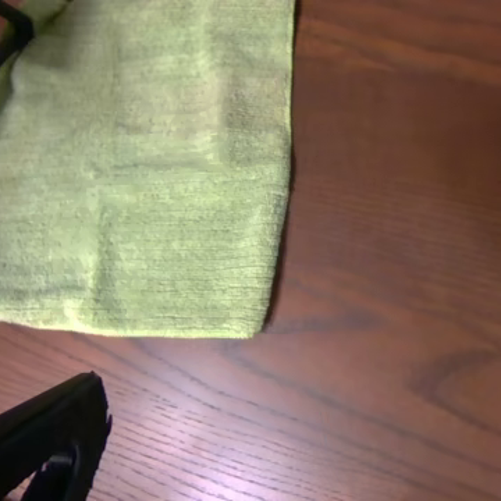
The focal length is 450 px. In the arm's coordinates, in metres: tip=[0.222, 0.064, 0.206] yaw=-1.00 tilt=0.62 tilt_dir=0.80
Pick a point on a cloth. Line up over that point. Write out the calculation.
Cloth: at (106, 195)
Where the gripper would land: (368, 356)
Offset right in the picture: about -0.203 m
Offset up in the picture: about 0.120 m
Picture right, in the arm's axes = (cos(yaw), sin(yaw)) = (cos(-1.00), sin(-1.00)) = (0.540, -0.841)
Picture up, in the arm's axes = (-sin(yaw), cos(yaw)) = (0.841, 0.540)
Move = offset right * picture right + offset up * picture up = -0.203 * (0.540, -0.841) + 0.120 * (0.841, 0.540) = (-0.009, 0.236) m
Goal = tip + move = (0.222, 0.064) + (-0.009, 0.236) = (0.213, 0.300) m
Length of the move = sqrt((-0.009)^2 + 0.236^2) = 0.236 m
Lined up to begin with (within 0.02 m)? 0.236 >= 0.02, so no
